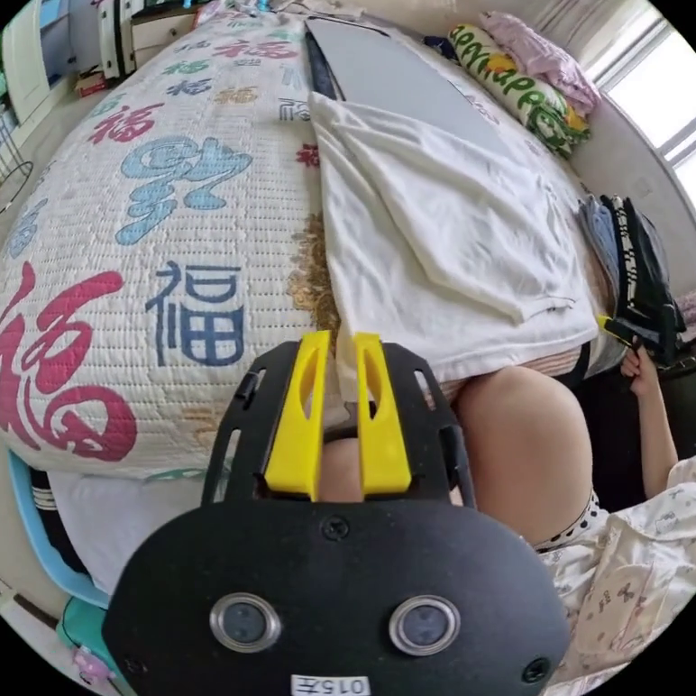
Query: Depth-wise, which is further back, the spot at pixel <458, 149> or the spot at pixel <175, 213>? Tell me briefly.
Result: I'd go with the spot at pixel <458, 149>.
Query: Depth-wise, which is further back, the spot at pixel <489, 427> or the spot at pixel <398, 190>? Tell me briefly.
Result: I'd go with the spot at pixel <398, 190>.
Query: I need to know if the spot at pixel <227, 142> is closer than 14 cm to the camera. Write 1 for yes and 0 for no.
Result: 0
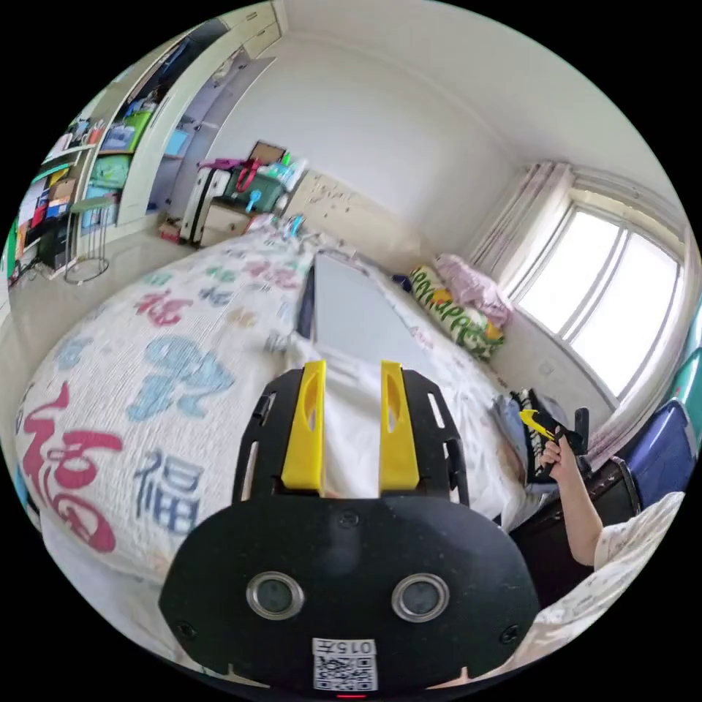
Query: Depth-wise, which is further back, the spot at pixel <298, 341> or the spot at pixel <301, 474>? Tell me briefly.
Result: I'd go with the spot at pixel <298, 341>.
Query: Depth-wise, which is further back, the spot at pixel <382, 267> or the spot at pixel <275, 350>? Tell me briefly.
Result: I'd go with the spot at pixel <382, 267>.
Query: I need to know if the spot at pixel <256, 241> is closer than 50 cm to the camera. Write 1 for yes and 0 for no.
Result: 0
